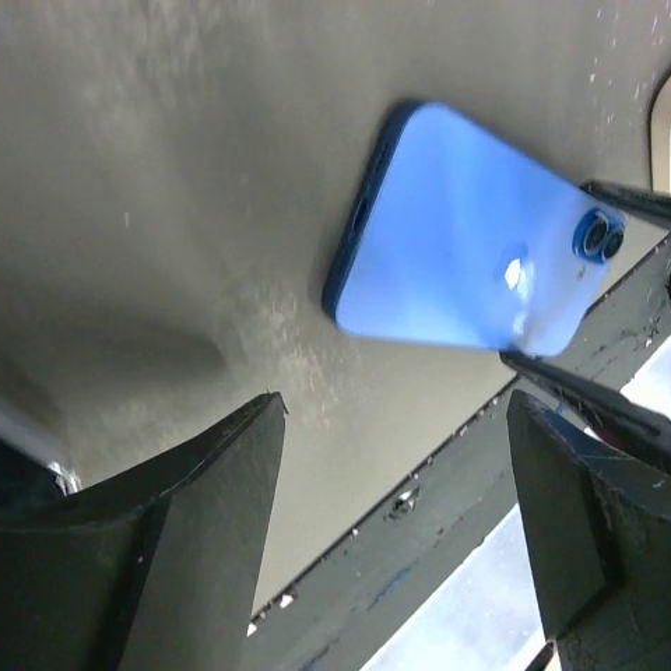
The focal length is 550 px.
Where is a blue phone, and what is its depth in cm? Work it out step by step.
Position in the image: (471, 248)
Edges: (425, 341), (519, 152)
Apparent span = √((519 - 425)² + (341 - 152)²) = 211 px
True span ≈ 7.0 cm
Depth = focal length × true span / apparent span = 550 × 7.0 / 211 = 18.2 cm
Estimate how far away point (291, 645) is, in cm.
24.1
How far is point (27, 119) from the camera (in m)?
0.093
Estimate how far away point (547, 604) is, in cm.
11.1
